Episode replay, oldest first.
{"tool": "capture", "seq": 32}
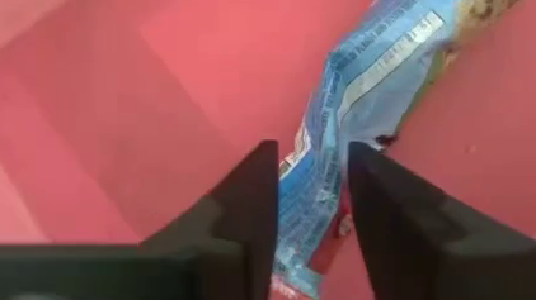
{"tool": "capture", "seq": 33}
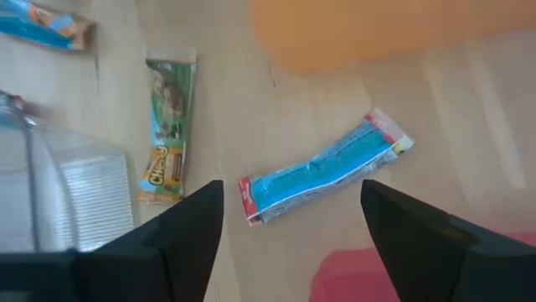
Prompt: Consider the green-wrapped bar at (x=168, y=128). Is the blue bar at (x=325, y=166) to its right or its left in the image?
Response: right

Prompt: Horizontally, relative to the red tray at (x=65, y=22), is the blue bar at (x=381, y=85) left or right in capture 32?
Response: right

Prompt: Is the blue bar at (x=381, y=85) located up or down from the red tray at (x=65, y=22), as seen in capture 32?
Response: down

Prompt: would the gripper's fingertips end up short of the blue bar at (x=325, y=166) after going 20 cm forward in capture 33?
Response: no

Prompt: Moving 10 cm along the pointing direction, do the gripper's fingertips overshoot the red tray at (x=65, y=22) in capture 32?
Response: yes

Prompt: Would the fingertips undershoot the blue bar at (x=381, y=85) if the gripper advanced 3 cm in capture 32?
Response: no

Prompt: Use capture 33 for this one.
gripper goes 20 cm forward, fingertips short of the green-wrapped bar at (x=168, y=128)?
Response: no

